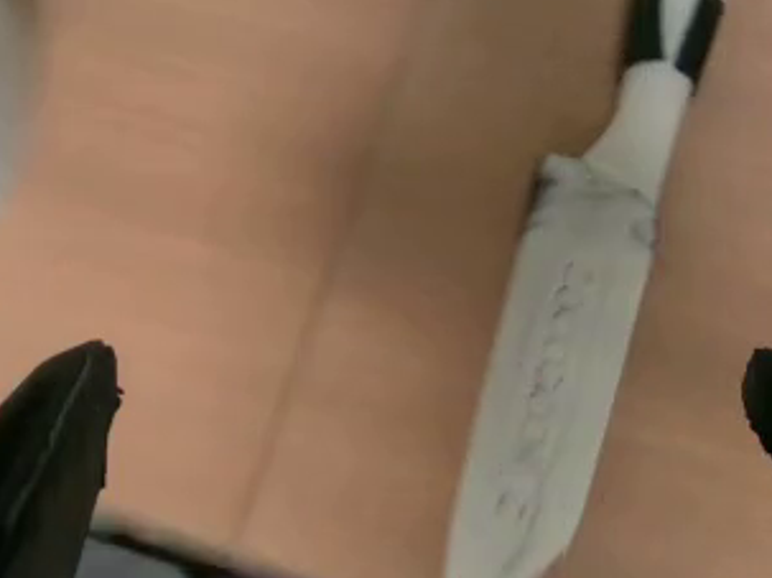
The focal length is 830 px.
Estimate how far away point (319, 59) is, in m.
0.328
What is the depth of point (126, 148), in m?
0.325
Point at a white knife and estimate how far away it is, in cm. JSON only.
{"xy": [592, 225], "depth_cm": 29.9}
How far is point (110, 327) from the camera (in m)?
0.312
